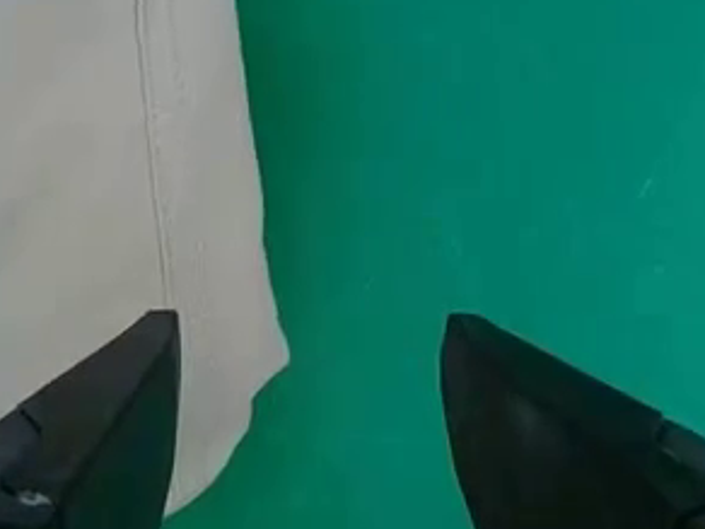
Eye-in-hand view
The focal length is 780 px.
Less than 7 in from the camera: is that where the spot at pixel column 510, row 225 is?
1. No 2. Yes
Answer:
1.
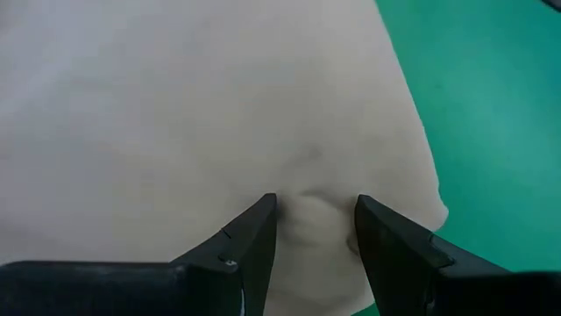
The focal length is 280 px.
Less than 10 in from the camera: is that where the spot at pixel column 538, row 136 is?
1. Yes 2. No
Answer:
1.
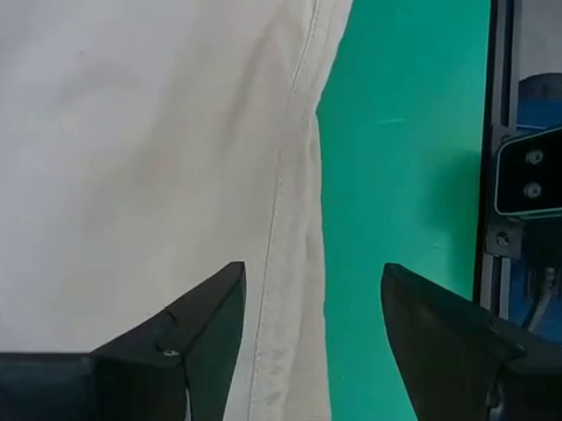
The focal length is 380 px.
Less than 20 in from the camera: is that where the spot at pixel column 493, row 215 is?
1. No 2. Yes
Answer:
2.
